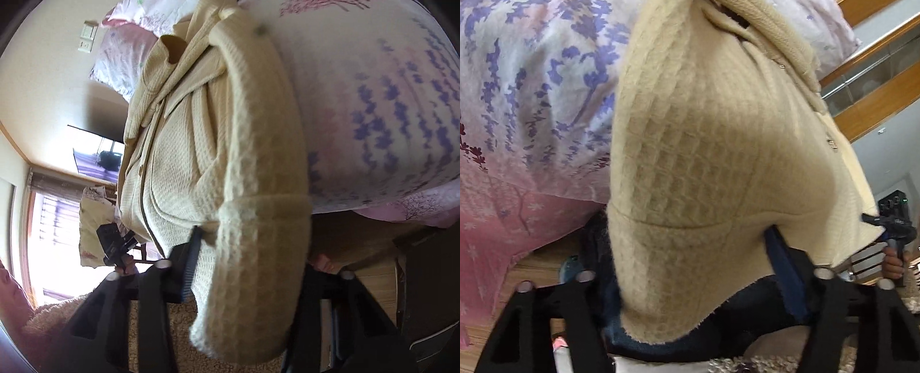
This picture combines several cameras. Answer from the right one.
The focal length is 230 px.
Which one is less deep in the scene, pixel (883, 127) or pixel (640, 73)? Use a full sentence. Answer: In the comparison between pixel (883, 127) and pixel (640, 73), the closer to the camera is pixel (640, 73).
Report the point-to-point distance between pixel (640, 73) and pixel (564, 304). I need it in cm. Use a full sentence. Answer: The straight-line distance between pixel (640, 73) and pixel (564, 304) is 8.4cm.
What's the spatial distance between pixel (647, 132) and pixel (883, 127) (cm)? Tell me briefly. Answer: Straight-line distance, pixel (647, 132) to pixel (883, 127): 221.3cm.
I'd like the distance from the camera to pixel (574, 293). I need it in cm. Use a full sentence. Answer: Pixel (574, 293) sits 7.0cm from the camera.
Find the real distance, not the image one, between pixel (574, 293) and pixel (890, 171). I need it in cm. Use a full sentence. Answer: The distance of pixel (574, 293) from pixel (890, 171) is about 336.5cm.
